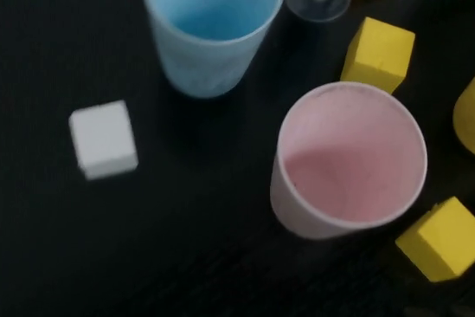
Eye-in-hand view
Question: With x increasing rightward in the image, would sorting the list [the pink cup at x=349, y=161, the blue cup at x=208, y=42] by descending x leave it unchanged?
(A) no
(B) yes
Answer: B

Question: From the camera's view, which of the two is not the leftmost: the pink cup at x=349, y=161 or the blue cup at x=208, y=42?
(A) the pink cup
(B) the blue cup
Answer: A

